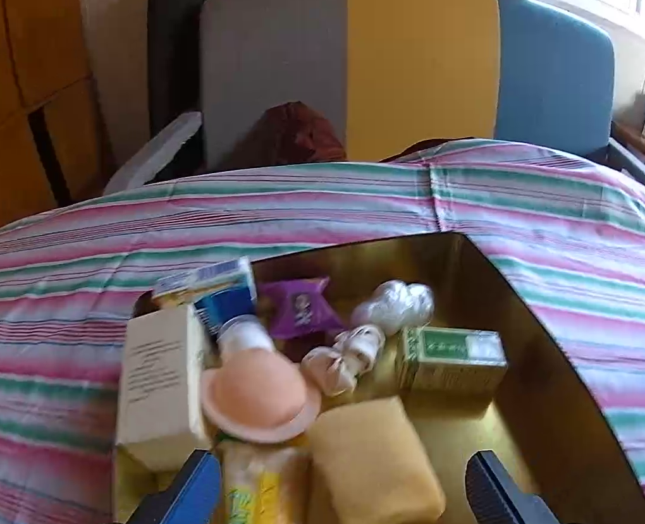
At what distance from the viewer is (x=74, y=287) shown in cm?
38.0

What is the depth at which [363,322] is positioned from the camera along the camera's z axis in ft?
0.88

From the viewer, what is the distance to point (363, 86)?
0.90 meters

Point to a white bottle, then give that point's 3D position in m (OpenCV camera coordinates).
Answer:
(243, 340), at (-0.052, 0.050, 0.245)

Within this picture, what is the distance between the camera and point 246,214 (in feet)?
1.48

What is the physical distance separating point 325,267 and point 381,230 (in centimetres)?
12.2

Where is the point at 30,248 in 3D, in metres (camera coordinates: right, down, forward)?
(-0.440, -0.048, 0.471)

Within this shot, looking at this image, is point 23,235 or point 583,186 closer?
point 583,186

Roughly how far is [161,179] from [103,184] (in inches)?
24.03

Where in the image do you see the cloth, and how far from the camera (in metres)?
(571,210), 0.455 metres

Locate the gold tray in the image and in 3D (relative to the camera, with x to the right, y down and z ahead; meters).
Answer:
[540, 424], at (0.152, 0.106, 0.221)

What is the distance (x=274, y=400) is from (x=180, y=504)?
0.14 metres

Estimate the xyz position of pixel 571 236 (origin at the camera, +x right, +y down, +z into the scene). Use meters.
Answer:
(0.314, -0.049, 0.425)

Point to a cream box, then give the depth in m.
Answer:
(160, 381), 0.207 m

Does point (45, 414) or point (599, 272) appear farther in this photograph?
point (599, 272)

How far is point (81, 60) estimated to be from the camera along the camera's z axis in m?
1.02

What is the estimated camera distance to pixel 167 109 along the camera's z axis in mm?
1010

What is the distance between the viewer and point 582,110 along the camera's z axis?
845 mm

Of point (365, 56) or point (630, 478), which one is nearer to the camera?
point (630, 478)

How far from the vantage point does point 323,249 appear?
30.8 cm

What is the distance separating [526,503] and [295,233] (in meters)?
0.36
